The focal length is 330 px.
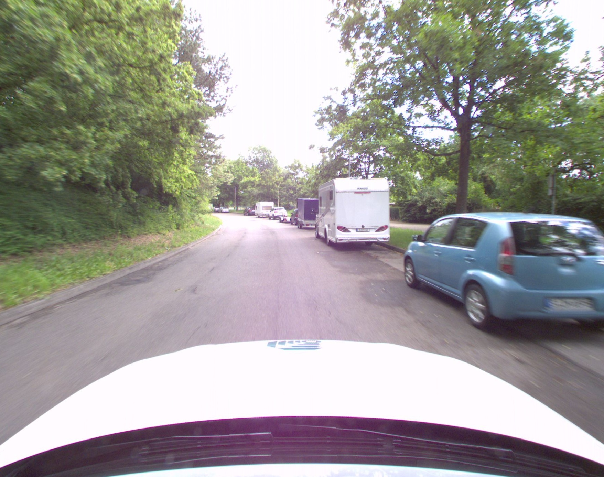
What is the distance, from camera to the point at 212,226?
24.5 metres

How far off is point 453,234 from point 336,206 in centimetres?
684

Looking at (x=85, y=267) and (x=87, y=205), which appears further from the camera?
(x=87, y=205)

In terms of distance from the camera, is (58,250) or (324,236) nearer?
(58,250)

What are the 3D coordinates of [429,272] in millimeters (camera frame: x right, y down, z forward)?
(2239, 572, 6041)

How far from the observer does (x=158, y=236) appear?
1483 cm

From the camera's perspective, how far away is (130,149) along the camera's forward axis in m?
11.0

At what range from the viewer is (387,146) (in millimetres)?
23375

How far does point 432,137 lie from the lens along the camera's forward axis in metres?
16.8

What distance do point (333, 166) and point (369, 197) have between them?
38.9 feet

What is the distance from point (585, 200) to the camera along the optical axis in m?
19.0

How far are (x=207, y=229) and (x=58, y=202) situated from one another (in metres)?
13.2

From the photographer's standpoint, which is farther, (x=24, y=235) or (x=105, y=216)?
(x=105, y=216)

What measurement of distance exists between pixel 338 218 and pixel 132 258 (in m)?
7.29

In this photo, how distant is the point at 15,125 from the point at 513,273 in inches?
361

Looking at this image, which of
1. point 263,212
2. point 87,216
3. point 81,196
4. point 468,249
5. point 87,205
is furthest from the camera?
point 263,212

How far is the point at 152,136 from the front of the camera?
384 inches

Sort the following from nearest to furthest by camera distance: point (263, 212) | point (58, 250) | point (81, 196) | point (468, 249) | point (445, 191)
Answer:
point (468, 249)
point (58, 250)
point (81, 196)
point (445, 191)
point (263, 212)

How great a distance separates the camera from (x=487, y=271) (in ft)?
14.4

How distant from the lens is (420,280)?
6674 millimetres

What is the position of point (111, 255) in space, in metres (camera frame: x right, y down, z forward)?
(-5.36, 0.46, 9.24)

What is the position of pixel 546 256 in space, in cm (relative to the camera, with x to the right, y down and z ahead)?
(292, 20, 414)

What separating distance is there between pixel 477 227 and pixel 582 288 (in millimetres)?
1299
